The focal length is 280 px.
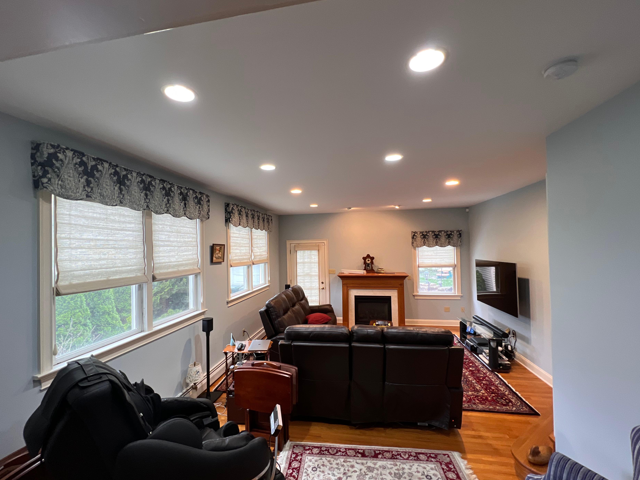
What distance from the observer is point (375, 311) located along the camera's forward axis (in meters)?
5.69

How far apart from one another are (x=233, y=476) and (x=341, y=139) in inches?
76.8

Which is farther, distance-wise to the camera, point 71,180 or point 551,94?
point 71,180

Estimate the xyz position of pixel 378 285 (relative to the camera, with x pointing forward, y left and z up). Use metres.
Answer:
(5.59, -1.14, -0.90)

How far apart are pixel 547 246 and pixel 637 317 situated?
1.99 m

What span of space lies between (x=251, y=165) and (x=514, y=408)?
11.6 ft

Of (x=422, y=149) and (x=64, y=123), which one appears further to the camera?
(x=422, y=149)

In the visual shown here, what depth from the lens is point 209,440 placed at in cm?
147

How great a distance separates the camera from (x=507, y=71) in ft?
4.03

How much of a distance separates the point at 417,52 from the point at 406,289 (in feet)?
17.5

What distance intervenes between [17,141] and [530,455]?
379 centimetres

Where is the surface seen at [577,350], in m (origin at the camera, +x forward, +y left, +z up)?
(1.77, -1.57, -0.68)

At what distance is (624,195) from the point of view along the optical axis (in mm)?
1473

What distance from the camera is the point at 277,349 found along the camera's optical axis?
9.51ft

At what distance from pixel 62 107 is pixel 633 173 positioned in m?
2.88

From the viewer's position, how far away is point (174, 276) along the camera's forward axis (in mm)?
2786

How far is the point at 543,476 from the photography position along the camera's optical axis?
1.49m

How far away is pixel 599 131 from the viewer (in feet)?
5.26

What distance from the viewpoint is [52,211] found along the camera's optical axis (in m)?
1.69

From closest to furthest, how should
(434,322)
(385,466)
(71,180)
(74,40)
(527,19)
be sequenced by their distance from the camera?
1. (74,40)
2. (527,19)
3. (71,180)
4. (385,466)
5. (434,322)

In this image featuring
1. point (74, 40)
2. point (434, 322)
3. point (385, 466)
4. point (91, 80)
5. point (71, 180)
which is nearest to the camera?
point (74, 40)

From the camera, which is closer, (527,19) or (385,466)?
(527,19)

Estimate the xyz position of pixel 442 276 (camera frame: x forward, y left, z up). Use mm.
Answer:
(5880, -2507, -752)
